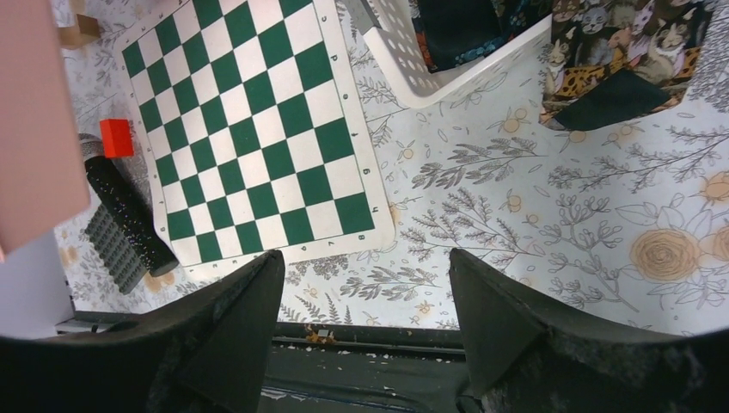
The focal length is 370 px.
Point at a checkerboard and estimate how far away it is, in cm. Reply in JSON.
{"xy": [239, 82], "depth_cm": 40.6}
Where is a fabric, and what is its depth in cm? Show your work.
Position in the image: (631, 38)
Opposite edges: (547, 64), (695, 64)
Span in the image = 695 - 547 = 148 px
True span ≈ 8.0 cm
Depth = focal length × true span / span in the image = 370 × 8.0 / 148 = 20.0 cm
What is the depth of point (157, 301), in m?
0.555
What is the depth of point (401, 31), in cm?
28.3
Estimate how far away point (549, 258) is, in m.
0.298
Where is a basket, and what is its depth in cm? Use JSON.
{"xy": [416, 85], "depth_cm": 25.1}
